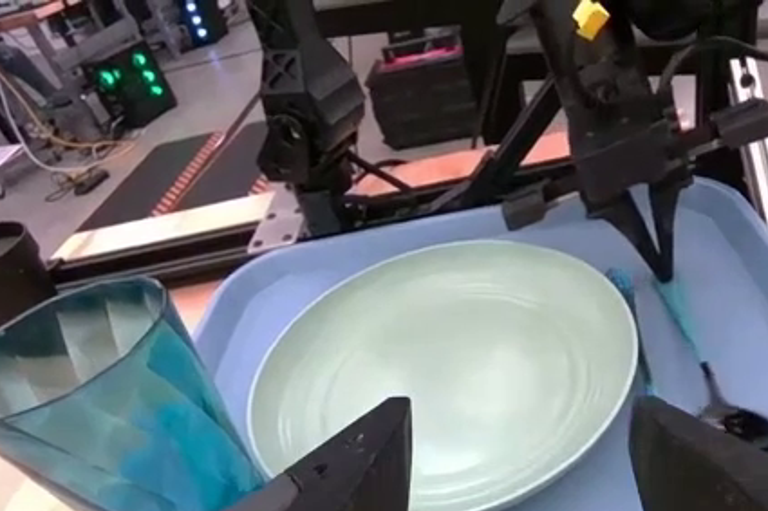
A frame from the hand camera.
**Question:** Within the frame, could more equal-width items be lined up side by side to the right of the cup than to its left?
**Answer:** yes

**Question:** Left or right: which direction should I push the cup to widen its gap from the photo's centre line?
**Answer:** left

